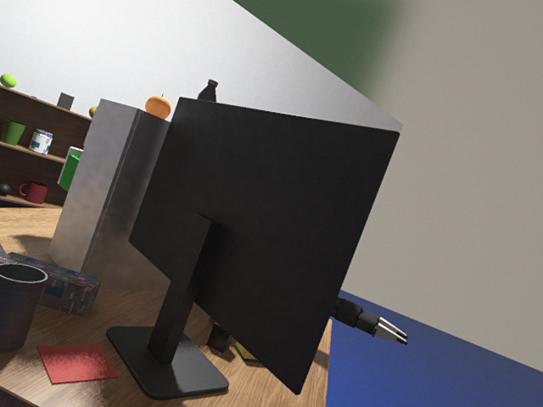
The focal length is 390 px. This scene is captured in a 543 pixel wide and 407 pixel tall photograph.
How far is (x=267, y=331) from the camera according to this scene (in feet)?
1.88

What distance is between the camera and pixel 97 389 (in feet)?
1.92

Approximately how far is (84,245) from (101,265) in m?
0.06

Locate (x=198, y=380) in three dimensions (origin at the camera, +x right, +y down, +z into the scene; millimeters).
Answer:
(-129, 311, 690)

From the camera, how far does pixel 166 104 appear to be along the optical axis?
1047 mm

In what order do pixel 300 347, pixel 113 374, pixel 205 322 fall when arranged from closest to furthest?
pixel 300 347
pixel 113 374
pixel 205 322

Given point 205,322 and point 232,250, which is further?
point 205,322

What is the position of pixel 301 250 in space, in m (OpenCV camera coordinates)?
(0.043, 0.067, 0.562)

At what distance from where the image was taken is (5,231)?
3.544 feet

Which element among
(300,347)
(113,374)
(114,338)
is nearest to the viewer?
(300,347)

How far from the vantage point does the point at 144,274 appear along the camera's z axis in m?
1.01

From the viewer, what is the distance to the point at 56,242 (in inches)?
40.16

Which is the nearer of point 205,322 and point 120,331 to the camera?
point 120,331

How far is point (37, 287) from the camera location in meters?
0.60

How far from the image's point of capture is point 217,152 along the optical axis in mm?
763

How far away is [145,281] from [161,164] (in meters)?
0.32

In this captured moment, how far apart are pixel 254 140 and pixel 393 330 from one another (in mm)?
648

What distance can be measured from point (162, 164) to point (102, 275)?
30.5cm

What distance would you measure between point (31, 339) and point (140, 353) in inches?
6.92

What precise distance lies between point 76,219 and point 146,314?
0.976ft

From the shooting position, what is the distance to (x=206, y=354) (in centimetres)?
81.3

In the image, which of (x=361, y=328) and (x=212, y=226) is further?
(x=361, y=328)

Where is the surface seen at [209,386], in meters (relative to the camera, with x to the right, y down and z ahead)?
(-0.109, 0.318, 0.684)
